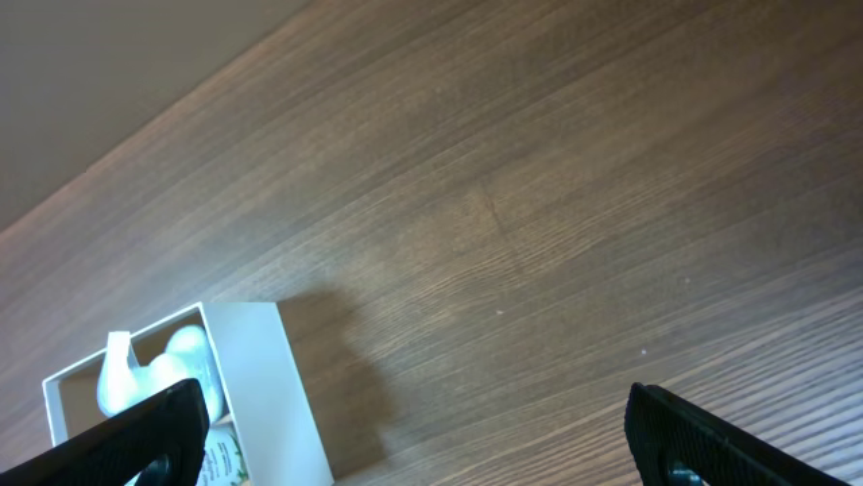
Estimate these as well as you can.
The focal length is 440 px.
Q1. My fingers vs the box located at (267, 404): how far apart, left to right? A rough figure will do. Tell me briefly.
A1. Roughly 138 mm to the left.

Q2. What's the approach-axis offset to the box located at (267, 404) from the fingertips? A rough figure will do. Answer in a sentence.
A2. It's 209 mm.

